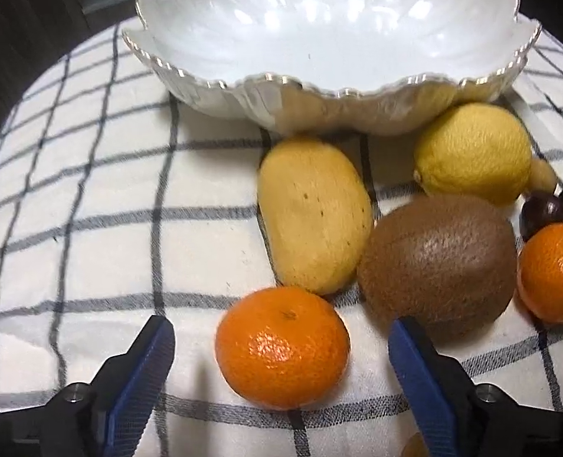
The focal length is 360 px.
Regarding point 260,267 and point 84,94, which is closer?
point 260,267

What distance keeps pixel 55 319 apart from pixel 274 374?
0.13m

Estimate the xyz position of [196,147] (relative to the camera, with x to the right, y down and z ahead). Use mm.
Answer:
(-54, -51, 222)

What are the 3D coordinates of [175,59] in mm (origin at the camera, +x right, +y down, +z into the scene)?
(-73, -116, 224)

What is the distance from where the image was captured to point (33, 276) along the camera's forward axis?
18.0 centimetres

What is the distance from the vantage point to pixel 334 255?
0.14 meters

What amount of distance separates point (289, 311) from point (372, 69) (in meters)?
0.20

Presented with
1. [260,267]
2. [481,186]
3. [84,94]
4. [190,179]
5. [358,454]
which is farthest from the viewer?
[84,94]

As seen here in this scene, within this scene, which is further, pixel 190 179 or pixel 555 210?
pixel 190 179

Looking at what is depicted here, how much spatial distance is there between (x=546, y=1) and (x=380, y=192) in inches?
28.57

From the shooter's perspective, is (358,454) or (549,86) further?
(549,86)

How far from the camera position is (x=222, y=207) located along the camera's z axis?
194 mm

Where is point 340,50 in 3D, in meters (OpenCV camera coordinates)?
(0.046, -0.139, 0.256)

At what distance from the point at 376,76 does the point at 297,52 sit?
0.219 ft

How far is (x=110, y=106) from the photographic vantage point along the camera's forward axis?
26.2cm

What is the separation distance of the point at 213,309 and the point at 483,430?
126 mm

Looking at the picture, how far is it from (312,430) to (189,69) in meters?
0.23

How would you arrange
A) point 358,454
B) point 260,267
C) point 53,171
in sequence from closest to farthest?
1. point 358,454
2. point 260,267
3. point 53,171

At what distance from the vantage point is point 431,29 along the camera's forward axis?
259mm

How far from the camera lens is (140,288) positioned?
0.17 metres

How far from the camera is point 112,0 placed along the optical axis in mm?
630

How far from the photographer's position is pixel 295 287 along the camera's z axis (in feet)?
0.44

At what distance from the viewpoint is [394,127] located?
6.47 inches
